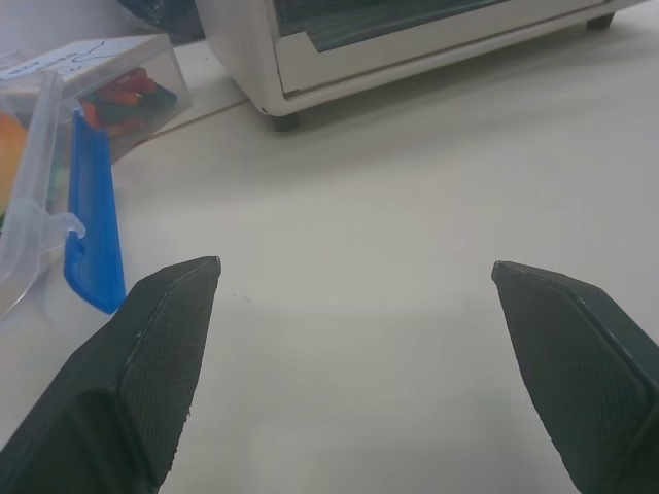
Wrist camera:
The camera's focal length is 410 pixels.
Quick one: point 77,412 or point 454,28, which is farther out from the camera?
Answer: point 454,28
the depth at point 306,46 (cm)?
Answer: 22.8
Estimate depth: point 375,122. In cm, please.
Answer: 25.9
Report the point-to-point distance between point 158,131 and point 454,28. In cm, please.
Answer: 22.6
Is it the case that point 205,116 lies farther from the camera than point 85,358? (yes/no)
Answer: Yes
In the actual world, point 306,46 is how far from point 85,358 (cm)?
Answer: 21.4
